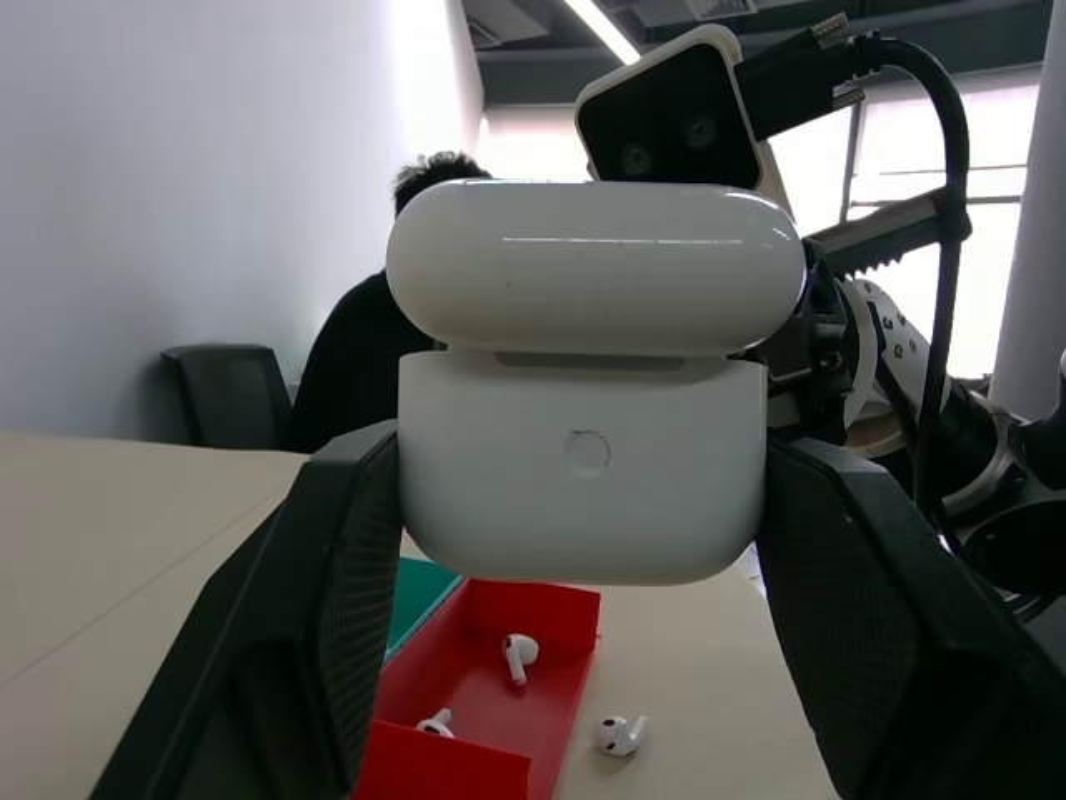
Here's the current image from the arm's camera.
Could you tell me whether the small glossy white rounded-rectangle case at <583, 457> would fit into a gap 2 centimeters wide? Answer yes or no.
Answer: no
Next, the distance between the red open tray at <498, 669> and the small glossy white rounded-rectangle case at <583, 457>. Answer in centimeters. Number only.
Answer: 29
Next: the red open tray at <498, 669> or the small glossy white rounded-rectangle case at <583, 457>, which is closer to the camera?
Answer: small glossy white rounded-rectangle case
